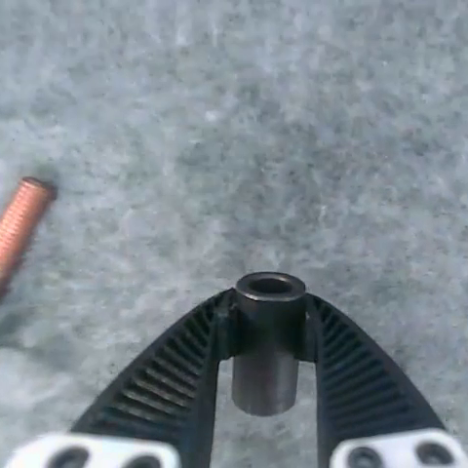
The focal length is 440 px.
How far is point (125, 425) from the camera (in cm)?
8.0
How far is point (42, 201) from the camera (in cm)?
13.2
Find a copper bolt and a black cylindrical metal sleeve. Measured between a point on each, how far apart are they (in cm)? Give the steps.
Copper bolt: pixel (7, 244), depth ~ 13.0 cm
Black cylindrical metal sleeve: pixel (268, 297), depth ~ 11.2 cm
Difference across the image ~ 7.9 cm
Depth difference = 13.0 - 11.2 = 1.8 cm
Straight-line distance = sqrt(difference across the image**2 + depth difference**2) = sqrt(7.9**2 + 1.8**2) = 8.1 cm
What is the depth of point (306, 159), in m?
0.135
